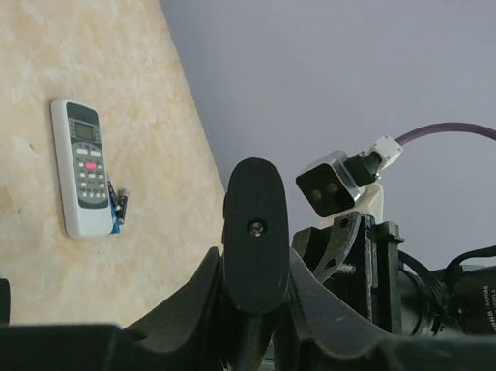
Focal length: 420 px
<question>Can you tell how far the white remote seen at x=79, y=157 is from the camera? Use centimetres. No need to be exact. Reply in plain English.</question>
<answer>From the lens, the white remote seen at x=79, y=157 is about 40 centimetres away.</answer>
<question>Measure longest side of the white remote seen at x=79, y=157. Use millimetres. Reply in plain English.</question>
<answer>Measured end to end, the white remote seen at x=79, y=157 is approximately 132 millimetres.</answer>
